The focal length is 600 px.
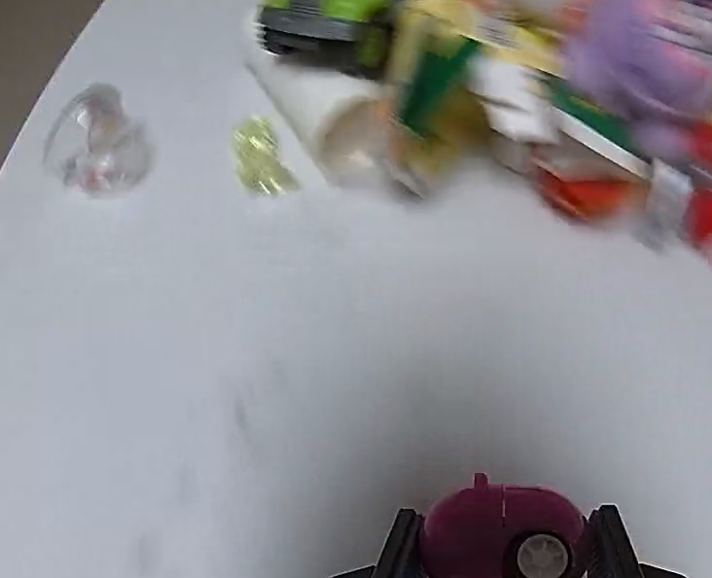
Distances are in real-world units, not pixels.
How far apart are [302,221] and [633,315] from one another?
5.61 inches

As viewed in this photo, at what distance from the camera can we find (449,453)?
0.638ft

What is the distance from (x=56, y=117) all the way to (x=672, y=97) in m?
0.31

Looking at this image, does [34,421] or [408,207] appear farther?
[408,207]

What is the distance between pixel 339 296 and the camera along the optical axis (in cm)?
22.8

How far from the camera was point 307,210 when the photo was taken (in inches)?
9.93

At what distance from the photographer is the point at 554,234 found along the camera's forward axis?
0.816 ft

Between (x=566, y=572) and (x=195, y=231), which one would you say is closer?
(x=566, y=572)

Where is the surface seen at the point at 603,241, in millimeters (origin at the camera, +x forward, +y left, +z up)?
(248, -108, 23)

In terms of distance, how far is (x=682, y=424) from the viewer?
0.20 metres

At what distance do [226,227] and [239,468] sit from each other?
10.2 centimetres

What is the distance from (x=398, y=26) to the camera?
0.23 meters

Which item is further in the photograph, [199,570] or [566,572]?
[199,570]

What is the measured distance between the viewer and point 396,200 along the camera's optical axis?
256 mm

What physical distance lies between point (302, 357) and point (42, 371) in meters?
0.11

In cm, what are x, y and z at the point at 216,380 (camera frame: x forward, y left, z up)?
(20.9, 5.1, -3.1)

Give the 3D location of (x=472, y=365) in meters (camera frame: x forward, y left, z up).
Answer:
(0.213, -0.042, -0.028)

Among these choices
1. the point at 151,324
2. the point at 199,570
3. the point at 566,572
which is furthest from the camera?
the point at 151,324

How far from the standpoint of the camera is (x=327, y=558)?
0.17 metres

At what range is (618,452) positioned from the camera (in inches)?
7.62

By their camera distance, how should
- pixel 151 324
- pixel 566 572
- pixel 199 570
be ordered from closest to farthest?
1. pixel 566 572
2. pixel 199 570
3. pixel 151 324

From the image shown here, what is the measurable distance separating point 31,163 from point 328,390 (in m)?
0.20

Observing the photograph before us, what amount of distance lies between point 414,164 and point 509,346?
8.5 centimetres
